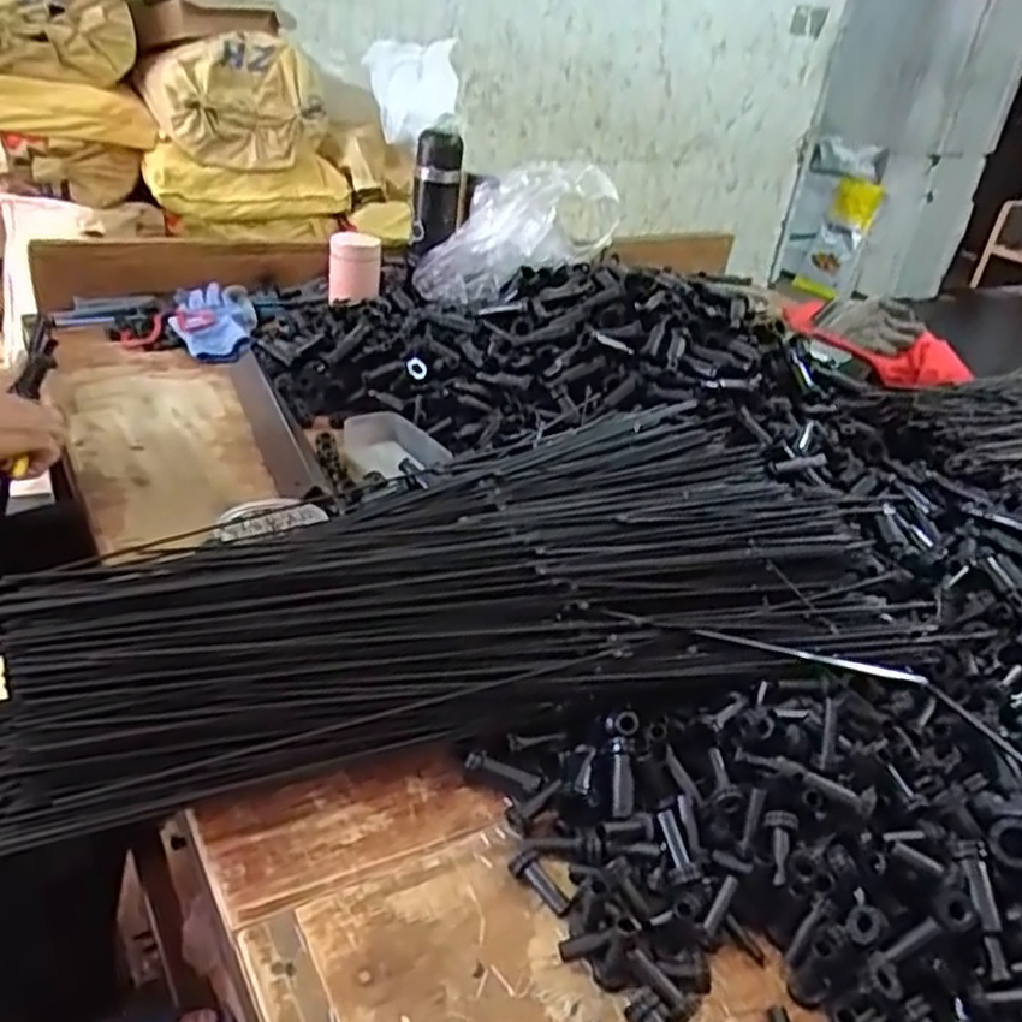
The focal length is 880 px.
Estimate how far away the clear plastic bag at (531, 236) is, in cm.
116.1
